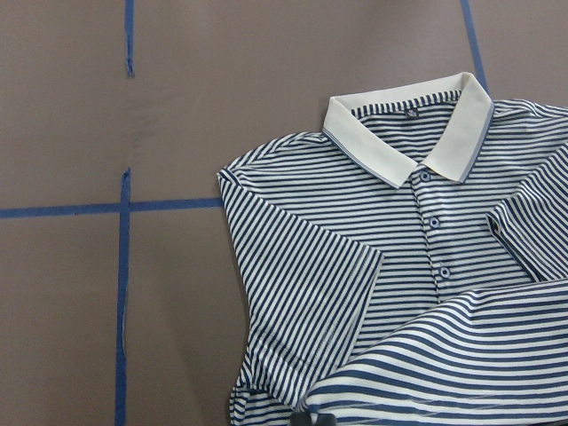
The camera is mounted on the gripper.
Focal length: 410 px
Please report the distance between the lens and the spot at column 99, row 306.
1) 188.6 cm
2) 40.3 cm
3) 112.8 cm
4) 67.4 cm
2)
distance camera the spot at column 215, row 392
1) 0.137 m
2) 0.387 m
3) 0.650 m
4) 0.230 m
2)
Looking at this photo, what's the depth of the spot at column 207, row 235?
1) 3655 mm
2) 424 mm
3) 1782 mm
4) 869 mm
2)
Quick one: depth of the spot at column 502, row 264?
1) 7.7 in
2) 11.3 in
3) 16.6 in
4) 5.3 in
3)
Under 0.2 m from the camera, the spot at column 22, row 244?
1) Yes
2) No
2)
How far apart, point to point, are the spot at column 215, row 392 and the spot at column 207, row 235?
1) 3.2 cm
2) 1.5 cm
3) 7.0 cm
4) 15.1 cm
4)
